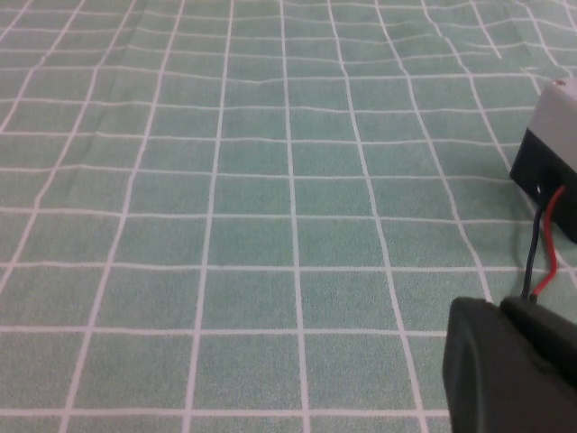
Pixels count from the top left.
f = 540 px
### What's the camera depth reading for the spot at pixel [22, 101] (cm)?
40

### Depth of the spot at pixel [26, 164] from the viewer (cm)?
35

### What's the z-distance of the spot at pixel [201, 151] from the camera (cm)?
36

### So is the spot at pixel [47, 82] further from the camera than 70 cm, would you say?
No

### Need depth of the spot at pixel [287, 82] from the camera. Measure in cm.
43

